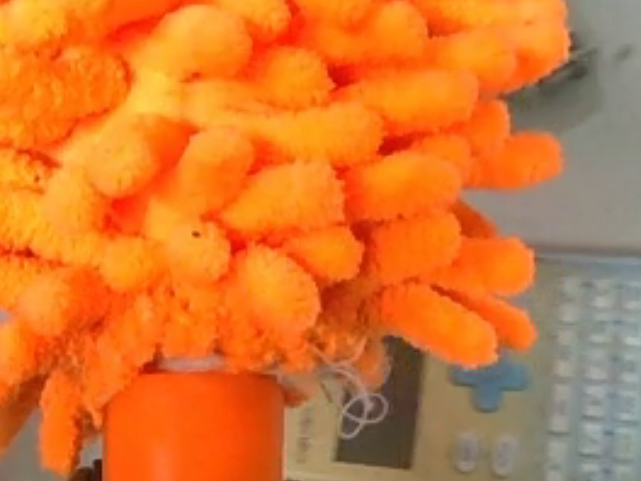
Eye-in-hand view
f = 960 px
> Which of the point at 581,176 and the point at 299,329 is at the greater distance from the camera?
point at 581,176
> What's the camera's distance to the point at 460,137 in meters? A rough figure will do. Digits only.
0.13
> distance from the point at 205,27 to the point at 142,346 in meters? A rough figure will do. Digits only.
0.04
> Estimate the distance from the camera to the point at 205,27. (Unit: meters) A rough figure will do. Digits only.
0.12
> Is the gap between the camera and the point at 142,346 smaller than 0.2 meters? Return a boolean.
true
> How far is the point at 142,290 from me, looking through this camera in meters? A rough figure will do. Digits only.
0.11
